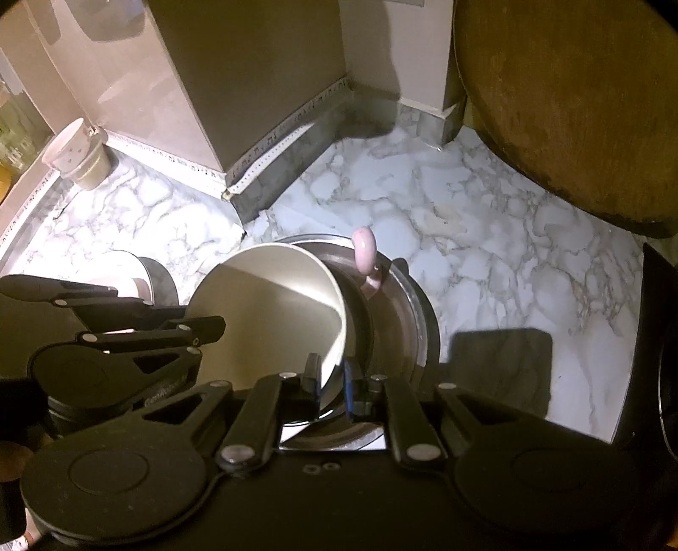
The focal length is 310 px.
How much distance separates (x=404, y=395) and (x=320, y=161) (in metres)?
0.377

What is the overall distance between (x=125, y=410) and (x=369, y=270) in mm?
186

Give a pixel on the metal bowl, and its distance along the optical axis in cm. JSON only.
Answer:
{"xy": [403, 321], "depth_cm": 25.4}

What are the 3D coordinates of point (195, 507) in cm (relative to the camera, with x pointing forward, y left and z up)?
(4.0, 2.3, -3.6)

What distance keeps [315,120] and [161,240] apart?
0.257 metres

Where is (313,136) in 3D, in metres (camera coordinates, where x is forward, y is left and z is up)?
(0.376, 0.024, 0.196)

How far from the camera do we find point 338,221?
35.8 centimetres

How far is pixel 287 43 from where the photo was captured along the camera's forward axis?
0.879 ft

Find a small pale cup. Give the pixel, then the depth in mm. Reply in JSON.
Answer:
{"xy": [78, 154], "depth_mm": 394}

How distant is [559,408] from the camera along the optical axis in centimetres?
24.1

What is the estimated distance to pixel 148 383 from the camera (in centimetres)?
10.1

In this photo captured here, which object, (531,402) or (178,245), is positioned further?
(178,245)

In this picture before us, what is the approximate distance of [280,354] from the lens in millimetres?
203

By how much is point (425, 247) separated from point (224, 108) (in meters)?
0.253

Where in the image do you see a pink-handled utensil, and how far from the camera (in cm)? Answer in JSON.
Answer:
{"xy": [365, 258], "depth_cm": 22.7}

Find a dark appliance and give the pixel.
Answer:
[661, 339]

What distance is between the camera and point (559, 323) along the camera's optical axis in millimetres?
277

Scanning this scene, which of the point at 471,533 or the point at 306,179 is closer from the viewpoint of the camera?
the point at 471,533

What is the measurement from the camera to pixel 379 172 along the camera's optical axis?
38.5cm

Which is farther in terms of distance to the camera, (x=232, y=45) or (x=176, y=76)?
(x=232, y=45)

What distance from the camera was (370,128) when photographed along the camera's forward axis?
1.390 ft
